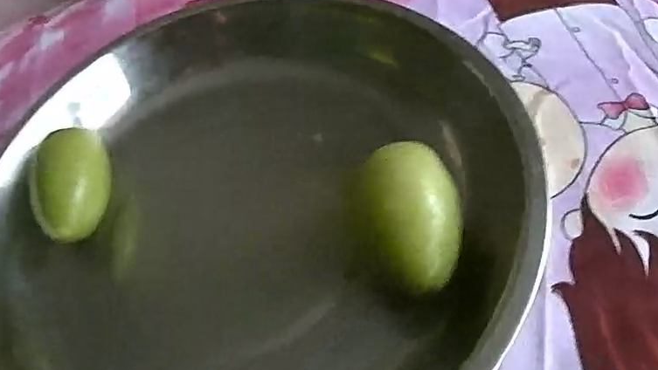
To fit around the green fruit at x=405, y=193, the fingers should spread four centimetres.
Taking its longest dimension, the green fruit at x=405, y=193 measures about five centimetres.
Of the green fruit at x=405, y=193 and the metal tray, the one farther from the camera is the metal tray.
